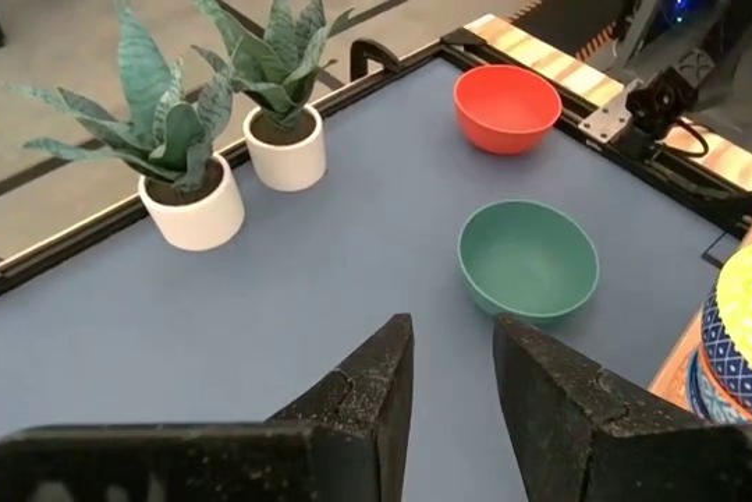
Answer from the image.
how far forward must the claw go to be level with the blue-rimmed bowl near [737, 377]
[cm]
8.3 centimeters
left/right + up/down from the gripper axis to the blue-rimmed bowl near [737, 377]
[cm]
14.3 centimeters to the right, then 7.1 centimeters down
